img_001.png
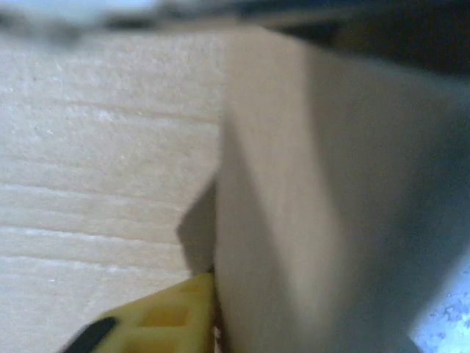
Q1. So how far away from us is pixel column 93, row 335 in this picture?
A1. Somewhere near 0.058 m.

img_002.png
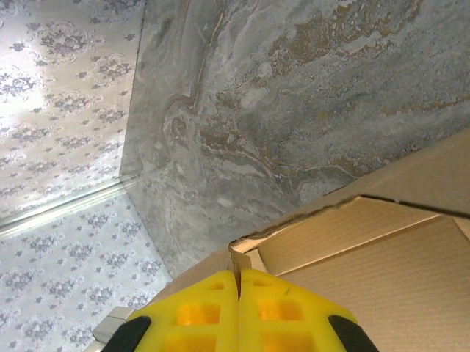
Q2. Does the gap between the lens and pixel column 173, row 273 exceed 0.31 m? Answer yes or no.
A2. yes

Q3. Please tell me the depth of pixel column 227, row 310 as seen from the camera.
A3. It's 0.067 m away.

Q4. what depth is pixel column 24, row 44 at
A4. Approximately 0.320 m.

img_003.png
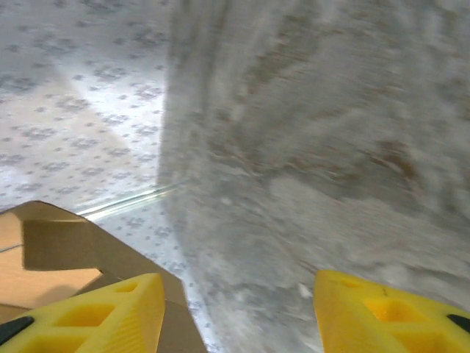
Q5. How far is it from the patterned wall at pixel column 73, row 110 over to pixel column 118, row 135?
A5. It's about 0.118 m.

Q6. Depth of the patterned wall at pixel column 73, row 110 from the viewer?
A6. I'd estimate 0.489 m.

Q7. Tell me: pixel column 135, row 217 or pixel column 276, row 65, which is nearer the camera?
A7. pixel column 276, row 65

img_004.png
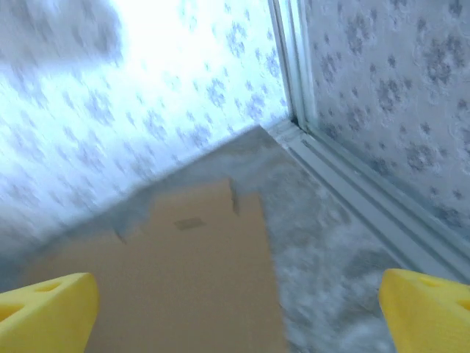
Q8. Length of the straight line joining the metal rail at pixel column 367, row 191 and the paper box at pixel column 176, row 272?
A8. The distance is about 0.291 m.

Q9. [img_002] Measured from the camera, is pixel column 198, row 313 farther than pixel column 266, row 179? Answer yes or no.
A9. no

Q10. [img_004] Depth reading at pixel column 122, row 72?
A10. It's roughly 0.407 m from the lens.

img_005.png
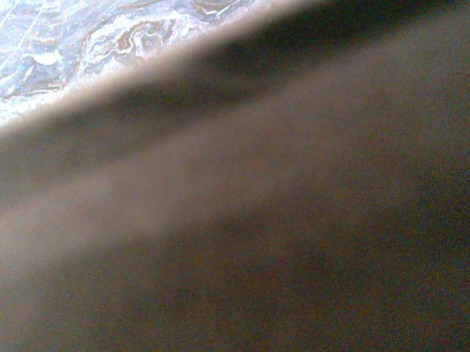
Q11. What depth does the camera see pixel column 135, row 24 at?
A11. About 0.231 m from the camera.

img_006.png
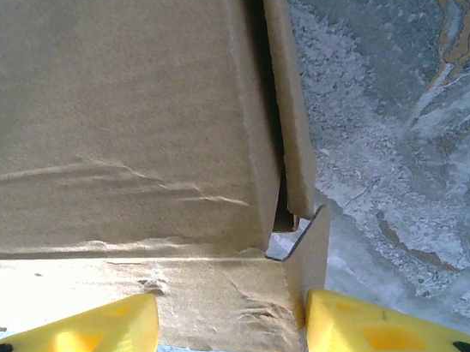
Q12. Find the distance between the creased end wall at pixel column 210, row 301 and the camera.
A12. Roughly 0.096 m from the viewpoint.

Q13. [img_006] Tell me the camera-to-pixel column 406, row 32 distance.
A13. 0.110 m, roughly.

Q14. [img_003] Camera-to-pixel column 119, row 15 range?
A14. Estimated at 0.384 m.

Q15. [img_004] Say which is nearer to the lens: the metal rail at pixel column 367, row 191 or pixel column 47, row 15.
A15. Pixel column 47, row 15, I think.

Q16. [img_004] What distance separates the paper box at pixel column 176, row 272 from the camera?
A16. It's roughly 0.386 m from the lens.

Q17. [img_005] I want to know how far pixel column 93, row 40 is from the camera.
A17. It's roughly 0.240 m from the lens.

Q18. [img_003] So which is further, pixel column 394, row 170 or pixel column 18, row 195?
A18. That would be pixel column 18, row 195.

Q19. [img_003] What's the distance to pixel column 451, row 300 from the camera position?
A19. The depth is 0.177 m.

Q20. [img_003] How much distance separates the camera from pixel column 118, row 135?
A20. It's 0.599 m away.

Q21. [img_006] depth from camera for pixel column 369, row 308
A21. That's 0.078 m.

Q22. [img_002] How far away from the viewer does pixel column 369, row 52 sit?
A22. 0.172 m.

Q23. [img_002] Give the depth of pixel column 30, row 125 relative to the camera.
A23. Estimated at 0.432 m.

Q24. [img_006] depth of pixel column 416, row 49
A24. Estimated at 0.110 m.

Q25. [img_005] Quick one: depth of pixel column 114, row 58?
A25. Approximately 0.228 m.

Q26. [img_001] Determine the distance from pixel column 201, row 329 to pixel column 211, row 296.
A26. Approximately 0.015 m.

